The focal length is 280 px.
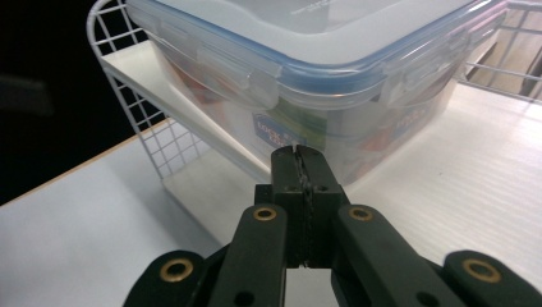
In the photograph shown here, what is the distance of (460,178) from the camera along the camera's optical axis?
36.4 cm

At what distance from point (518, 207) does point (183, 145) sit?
474 millimetres

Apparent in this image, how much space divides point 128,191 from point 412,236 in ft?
1.29

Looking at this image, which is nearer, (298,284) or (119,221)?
(298,284)

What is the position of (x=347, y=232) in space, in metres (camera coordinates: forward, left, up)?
(0.065, -0.018, -0.018)

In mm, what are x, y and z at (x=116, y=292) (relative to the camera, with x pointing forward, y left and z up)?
(311, 173, -157)

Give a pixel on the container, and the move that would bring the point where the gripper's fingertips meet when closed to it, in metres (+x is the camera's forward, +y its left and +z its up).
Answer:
(320, 83), offset (-0.029, -0.006, 0.027)

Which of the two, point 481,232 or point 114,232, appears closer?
point 481,232

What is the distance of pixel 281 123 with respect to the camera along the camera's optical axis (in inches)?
4.53

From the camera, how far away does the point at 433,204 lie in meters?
0.34

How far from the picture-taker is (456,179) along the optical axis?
0.36 m

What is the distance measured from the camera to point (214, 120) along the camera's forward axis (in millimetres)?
187

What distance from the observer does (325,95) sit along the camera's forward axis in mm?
85

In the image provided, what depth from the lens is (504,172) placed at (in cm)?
36.7

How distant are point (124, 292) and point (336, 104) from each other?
1.105 ft

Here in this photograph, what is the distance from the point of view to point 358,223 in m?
0.07

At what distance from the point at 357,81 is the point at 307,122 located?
0.074ft

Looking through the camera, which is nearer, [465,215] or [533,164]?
[465,215]
